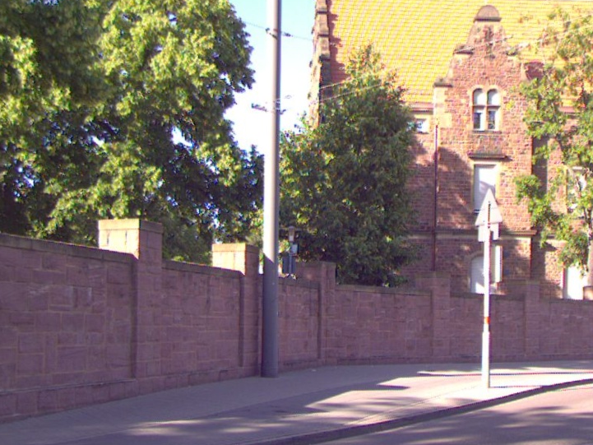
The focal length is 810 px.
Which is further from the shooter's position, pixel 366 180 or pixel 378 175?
pixel 366 180

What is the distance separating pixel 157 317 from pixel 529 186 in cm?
3021

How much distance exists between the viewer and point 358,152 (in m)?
26.6

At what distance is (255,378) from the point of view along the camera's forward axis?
1492 centimetres

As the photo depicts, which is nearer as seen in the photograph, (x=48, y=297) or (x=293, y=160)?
(x=48, y=297)

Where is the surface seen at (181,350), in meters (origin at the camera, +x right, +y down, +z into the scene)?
(-2.08, 2.21, 14.40)

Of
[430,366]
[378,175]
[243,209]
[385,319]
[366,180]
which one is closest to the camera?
[430,366]

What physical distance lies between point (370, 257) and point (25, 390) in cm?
1615

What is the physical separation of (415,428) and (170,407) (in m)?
3.36

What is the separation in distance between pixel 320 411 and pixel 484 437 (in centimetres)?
233

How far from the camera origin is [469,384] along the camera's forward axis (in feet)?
53.4

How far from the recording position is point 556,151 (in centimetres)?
4527

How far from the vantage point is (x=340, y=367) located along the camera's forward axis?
18.9 m

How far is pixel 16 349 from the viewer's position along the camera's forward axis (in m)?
10.2

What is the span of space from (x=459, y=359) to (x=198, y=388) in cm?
1243

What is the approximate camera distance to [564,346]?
2911 cm

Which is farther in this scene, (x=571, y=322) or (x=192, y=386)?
(x=571, y=322)

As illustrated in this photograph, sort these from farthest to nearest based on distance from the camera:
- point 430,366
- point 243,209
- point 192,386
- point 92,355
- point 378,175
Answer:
point 243,209
point 378,175
point 430,366
point 192,386
point 92,355

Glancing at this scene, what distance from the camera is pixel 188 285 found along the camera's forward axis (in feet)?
48.3

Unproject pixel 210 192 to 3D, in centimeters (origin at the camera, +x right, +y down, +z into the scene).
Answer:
(-381, -123, 3579)

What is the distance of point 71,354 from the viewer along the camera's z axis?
11.4 meters

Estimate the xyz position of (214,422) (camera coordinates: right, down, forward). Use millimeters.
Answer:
(-1038, 2406, 9952)

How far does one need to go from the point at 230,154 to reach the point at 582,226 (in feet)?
59.3
